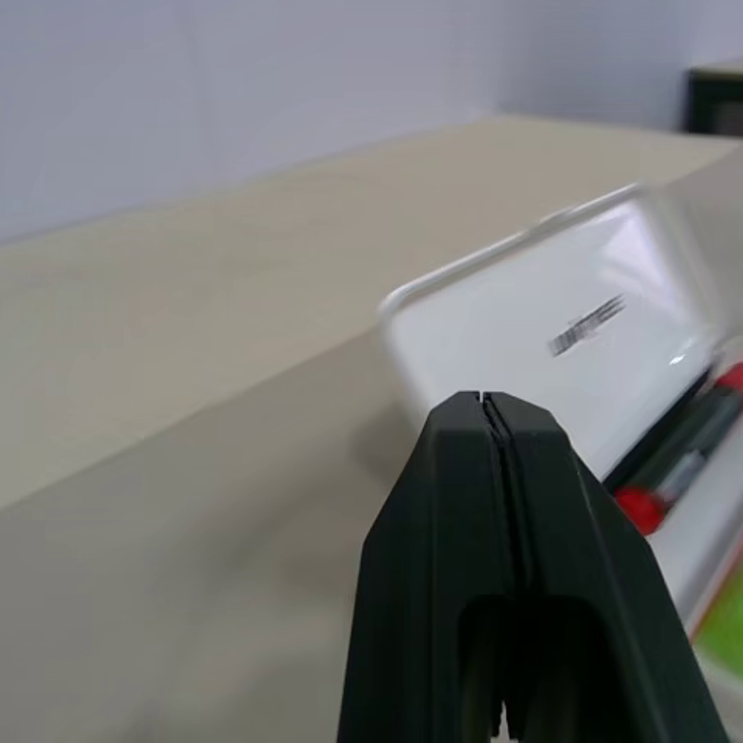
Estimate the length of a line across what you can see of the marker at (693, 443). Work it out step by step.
Actual size ≈ 1.7 cm
Edge pixels: (674, 429), (710, 456)
Size in the image = √((710 − 674)² + (456 − 429)²) = 45 px
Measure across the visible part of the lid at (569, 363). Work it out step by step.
Actual size ≈ 9.2 cm
Edge pixels: (510, 239), (616, 462)
Size in the image = √((616 − 510)² + (462 − 239)²) = 247 px
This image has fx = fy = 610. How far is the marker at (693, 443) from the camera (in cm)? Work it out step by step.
Distance from the camera = focal length × actual size ÷ size in the image = 610 × 1.7 ÷ 45 = 23.0 cm
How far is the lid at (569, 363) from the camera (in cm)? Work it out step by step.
Distance from the camera = focal length × actual size ÷ size in the image = 610 × 9.2 ÷ 247 = 22.7 cm
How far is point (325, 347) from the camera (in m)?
0.346
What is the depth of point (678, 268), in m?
0.296
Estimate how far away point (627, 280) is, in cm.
26.7
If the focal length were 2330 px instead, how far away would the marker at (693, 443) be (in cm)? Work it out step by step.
Distance from the camera = focal length × actual size ÷ size in the image = 2330 × 1.7 ÷ 45 = 88.0 cm
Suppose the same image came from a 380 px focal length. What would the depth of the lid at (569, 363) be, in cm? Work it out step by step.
Distance from the camera = focal length × actual size ÷ size in the image = 380 × 9.2 ÷ 247 = 14.2 cm
